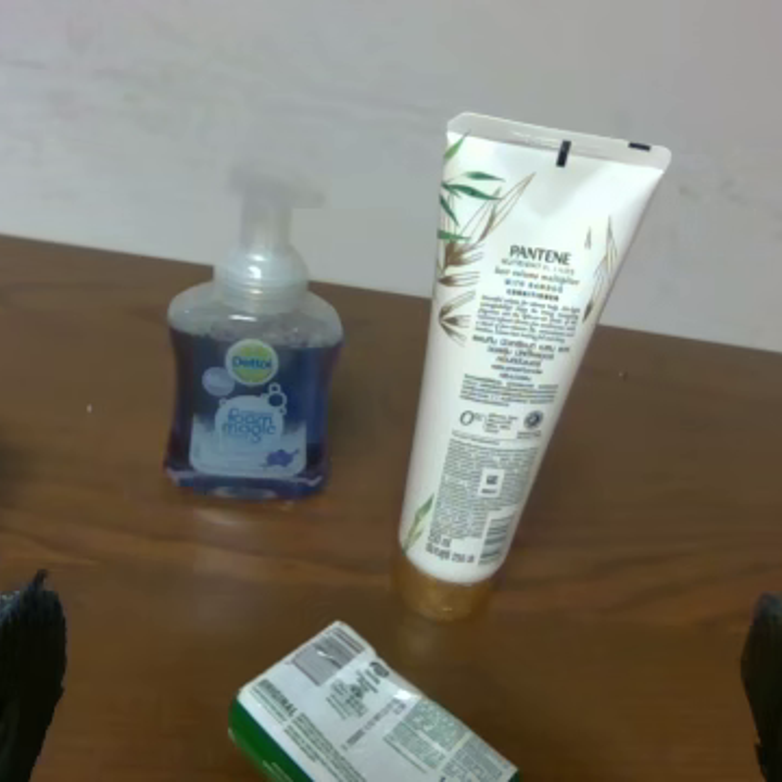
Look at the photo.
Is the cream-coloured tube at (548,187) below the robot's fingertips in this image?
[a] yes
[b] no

[b]

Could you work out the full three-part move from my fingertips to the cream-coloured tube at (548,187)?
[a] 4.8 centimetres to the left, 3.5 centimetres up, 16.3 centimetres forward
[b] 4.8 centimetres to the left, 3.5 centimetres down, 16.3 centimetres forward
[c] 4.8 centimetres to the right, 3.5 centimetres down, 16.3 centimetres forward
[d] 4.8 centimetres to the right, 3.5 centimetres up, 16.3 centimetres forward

[d]

